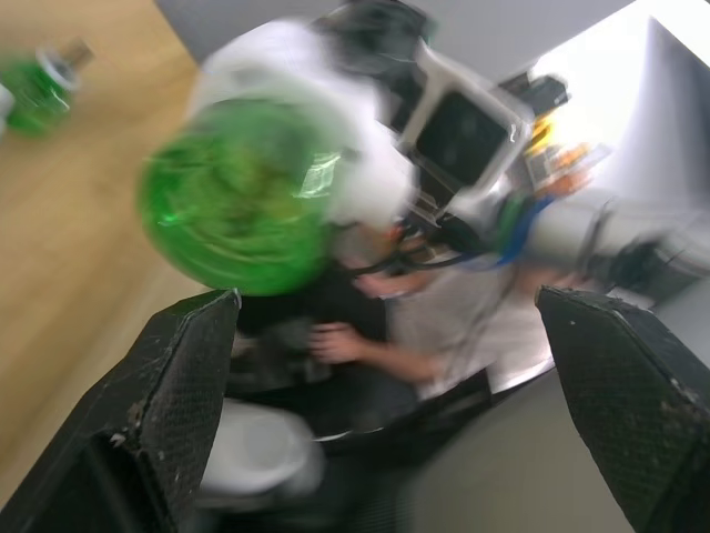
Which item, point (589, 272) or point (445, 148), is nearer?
point (445, 148)

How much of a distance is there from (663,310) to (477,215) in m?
0.130

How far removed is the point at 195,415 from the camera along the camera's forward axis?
7.3cm

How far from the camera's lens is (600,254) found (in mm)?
306

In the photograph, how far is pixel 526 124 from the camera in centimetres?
20.4

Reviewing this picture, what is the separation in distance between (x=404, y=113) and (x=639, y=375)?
0.175 metres

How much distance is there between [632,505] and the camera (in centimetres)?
6.7

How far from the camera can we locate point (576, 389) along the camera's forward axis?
0.284 feet

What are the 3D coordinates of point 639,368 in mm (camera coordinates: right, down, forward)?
(45, 16, 68)

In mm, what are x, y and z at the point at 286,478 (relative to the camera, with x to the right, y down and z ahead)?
(-66, 201, 409)

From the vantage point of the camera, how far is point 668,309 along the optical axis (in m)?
0.266

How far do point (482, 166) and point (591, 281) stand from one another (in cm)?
16.1

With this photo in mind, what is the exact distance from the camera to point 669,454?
0.062 m

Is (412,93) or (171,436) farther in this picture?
(412,93)

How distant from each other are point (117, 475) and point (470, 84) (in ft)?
0.664

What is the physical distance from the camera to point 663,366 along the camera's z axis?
64 mm

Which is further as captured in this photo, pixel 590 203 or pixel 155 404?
pixel 590 203

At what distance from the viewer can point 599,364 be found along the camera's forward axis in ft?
0.256

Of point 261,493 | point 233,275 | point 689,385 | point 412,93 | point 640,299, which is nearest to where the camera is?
point 689,385

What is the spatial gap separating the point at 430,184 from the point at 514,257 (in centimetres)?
13.9

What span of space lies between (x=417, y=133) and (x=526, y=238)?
15.5 cm

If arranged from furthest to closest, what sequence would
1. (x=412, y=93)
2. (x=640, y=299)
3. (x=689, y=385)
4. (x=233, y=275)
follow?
(x=640, y=299) → (x=412, y=93) → (x=233, y=275) → (x=689, y=385)

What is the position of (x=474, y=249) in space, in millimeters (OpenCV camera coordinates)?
(87, -12, 323)
